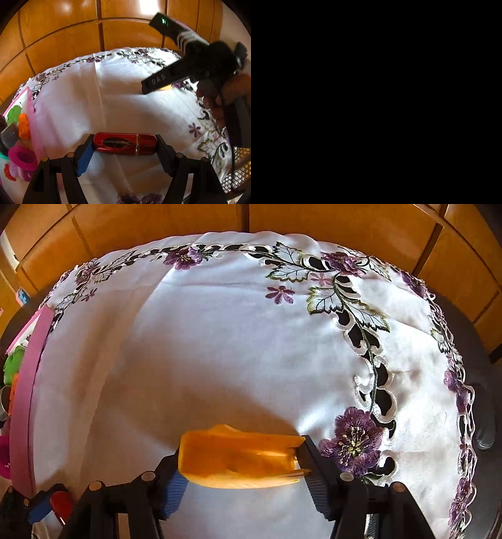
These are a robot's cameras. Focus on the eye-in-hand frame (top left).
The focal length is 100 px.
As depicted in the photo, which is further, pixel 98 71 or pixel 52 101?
pixel 98 71

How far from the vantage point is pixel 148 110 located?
16.5 cm

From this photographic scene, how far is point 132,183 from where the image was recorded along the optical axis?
0.290 ft

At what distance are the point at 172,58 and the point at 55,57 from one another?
537 mm

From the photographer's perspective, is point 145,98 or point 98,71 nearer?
point 145,98

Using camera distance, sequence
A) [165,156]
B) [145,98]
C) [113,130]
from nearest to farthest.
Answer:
[165,156]
[113,130]
[145,98]

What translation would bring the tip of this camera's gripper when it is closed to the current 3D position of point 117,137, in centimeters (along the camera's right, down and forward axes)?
(-0.8, -0.5, -2.8)

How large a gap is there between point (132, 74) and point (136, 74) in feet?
0.04

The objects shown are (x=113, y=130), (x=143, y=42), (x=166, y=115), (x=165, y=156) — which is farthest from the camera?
(x=143, y=42)

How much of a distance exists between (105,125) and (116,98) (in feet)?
0.19

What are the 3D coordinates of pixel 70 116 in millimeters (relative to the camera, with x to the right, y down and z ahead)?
(-94, 12, 149)

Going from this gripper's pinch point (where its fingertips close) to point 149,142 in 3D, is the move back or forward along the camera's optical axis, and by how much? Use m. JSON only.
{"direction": "back", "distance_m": 0.034}

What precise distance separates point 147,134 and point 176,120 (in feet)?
0.25

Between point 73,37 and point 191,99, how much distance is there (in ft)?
1.65

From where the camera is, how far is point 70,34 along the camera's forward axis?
281mm

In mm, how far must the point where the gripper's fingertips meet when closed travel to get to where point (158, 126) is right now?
54

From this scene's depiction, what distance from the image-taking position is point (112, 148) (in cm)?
9.7

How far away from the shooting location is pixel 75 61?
0.30 metres

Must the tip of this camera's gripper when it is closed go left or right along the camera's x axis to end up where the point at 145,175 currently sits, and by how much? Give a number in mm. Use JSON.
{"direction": "right", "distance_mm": 26}

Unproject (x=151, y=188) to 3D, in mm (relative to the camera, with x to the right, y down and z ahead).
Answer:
(32, 94, 82)

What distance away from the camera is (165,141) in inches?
4.98

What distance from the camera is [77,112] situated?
15.5 centimetres

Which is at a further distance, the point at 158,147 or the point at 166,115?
the point at 166,115

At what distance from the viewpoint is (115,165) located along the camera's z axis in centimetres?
10.3

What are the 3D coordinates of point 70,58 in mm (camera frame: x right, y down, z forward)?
(-262, -249, 366)

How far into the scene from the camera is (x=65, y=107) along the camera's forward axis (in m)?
0.16

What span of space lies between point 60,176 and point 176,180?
13.3 cm
